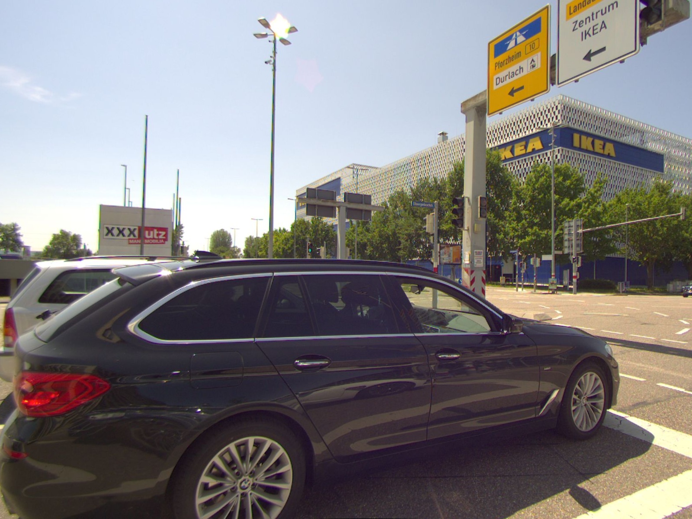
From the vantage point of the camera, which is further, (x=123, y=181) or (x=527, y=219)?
(x=123, y=181)

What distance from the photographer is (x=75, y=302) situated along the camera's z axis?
7.39 ft

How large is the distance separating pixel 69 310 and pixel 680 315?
16.1m

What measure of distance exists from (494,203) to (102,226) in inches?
2155

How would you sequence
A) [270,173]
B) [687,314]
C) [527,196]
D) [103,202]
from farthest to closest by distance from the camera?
[527,196]
[103,202]
[270,173]
[687,314]

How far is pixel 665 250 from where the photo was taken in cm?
5602

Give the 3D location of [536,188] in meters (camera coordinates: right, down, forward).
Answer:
(23.47, -8.34, 51.05)

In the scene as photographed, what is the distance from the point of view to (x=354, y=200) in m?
28.8

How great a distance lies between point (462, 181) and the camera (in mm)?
11365

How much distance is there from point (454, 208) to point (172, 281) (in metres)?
9.69

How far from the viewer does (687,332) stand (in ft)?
30.4

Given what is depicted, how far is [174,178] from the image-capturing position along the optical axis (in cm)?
4529

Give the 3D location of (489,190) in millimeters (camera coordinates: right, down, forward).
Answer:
(22832, -10559, 66223)

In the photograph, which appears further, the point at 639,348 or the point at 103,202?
the point at 103,202

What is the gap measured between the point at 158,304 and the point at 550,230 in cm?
5130

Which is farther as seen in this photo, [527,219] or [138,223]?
[527,219]

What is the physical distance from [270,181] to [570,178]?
137ft

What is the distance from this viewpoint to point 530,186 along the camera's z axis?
52.4 metres

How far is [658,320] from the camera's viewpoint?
457 inches

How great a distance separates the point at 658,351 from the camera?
7.02m

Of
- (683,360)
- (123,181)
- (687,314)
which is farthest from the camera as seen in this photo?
(123,181)

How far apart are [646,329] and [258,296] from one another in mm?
10448

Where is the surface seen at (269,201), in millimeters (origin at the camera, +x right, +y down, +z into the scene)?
(-4134, -3037, 23583)
